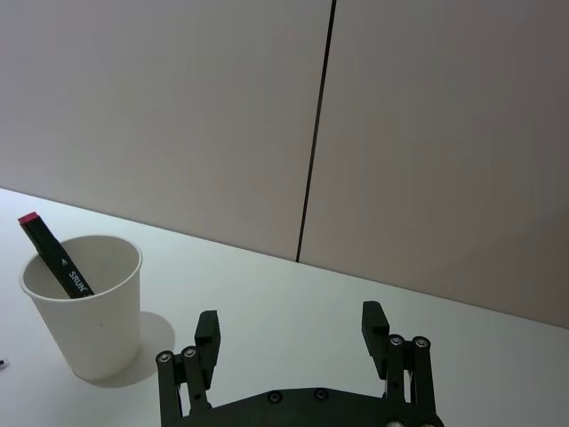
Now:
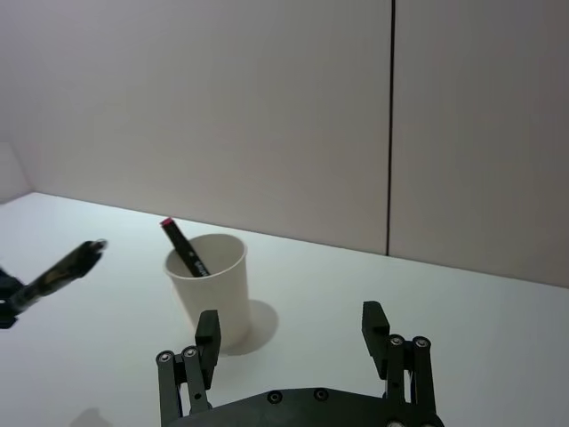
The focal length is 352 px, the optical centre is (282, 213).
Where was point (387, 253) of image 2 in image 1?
[297, 260]
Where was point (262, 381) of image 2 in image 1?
[152, 416]
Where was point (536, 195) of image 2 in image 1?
[443, 214]
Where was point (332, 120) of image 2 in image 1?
[252, 110]
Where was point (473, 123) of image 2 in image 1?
[398, 136]
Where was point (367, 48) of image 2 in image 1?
[301, 36]
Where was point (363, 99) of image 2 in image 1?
[289, 92]
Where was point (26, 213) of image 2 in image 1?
out of view
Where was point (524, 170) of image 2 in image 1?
[437, 189]
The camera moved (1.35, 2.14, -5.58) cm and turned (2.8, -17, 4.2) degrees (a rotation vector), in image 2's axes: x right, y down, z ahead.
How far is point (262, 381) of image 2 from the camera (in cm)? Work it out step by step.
Match in image 1: (152, 416)
Lens distortion: small
Without the rotation = (152, 416) rotated by (-2.8, 17, -4.2) degrees = (275, 432)
Disparity in y = 432 - 381 = 51 px
Pixels from centre = 432 - 213 = 219 px
Depth = (focal length × move down - pixels from centre × move ahead) / disparity = (352 × 2.14 - 219 × (-5.58)) / 51 = (753.28 - (-1222.02)) / 51 = 1975.3 / 51 = 38.7 cm
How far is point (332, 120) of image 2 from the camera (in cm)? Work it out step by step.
Match in image 1: (252, 110)
Lens distortion: small
Without the rotation = (252, 110) rotated by (-2.8, 17, -4.2) degrees = (350, 126)
Disparity in x = 350 - 332 = 18 px
Pixels from centre = 350 - 282 = 68 px
Depth = (focal length × move right - pixels from centre × move ahead) / disparity = (352 × 1.35 - 68 × (-5.58)) / 18 = (475.2 - (-379.44)) / 18 = 854.64 / 18 = 47.5 cm
